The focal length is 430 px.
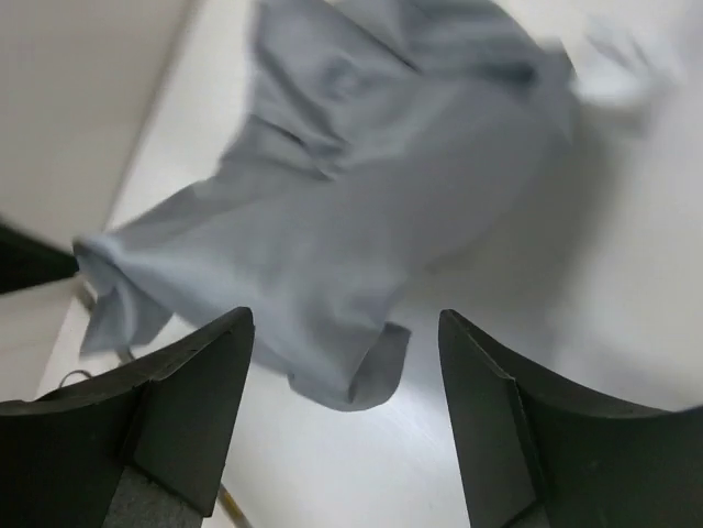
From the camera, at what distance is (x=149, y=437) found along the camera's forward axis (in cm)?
7.7

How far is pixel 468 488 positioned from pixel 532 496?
44mm

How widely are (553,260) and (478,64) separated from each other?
7.33 inches

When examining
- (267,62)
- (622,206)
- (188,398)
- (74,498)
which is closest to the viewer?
(74,498)

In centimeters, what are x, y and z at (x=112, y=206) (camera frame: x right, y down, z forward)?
(-42.8, -9.6, 73.9)

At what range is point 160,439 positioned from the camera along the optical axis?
8.1cm

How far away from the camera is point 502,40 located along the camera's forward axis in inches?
15.05

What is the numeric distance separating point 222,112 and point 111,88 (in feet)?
0.64

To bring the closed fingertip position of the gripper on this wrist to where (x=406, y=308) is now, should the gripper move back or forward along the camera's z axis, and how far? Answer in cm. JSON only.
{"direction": "forward", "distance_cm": 28.1}

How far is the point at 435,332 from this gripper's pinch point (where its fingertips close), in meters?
0.28

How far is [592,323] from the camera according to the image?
0.34m

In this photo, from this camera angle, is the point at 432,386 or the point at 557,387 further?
the point at 432,386

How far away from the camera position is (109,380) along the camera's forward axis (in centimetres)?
8.4

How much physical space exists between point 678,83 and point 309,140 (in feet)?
1.12

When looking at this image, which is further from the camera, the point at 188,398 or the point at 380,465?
the point at 380,465

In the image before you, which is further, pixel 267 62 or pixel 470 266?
pixel 267 62

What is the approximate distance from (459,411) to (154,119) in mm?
728

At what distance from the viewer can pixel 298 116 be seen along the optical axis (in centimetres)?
49.4

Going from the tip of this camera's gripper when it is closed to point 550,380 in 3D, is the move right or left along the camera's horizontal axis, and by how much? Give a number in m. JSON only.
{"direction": "right", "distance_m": 0.044}

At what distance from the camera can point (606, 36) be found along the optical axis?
353mm

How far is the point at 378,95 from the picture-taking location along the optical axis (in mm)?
442

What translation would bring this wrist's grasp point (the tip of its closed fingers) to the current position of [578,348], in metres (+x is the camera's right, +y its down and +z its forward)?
(0.183, 0.051, 0.200)

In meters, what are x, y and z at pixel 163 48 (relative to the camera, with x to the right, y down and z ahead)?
(-0.309, -0.333, 0.668)

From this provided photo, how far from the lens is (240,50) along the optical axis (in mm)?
586

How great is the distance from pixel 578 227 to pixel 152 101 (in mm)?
663

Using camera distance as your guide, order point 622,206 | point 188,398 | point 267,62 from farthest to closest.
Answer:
1. point 267,62
2. point 622,206
3. point 188,398

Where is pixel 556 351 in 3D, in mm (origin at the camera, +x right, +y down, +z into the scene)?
(163, 74, 357)
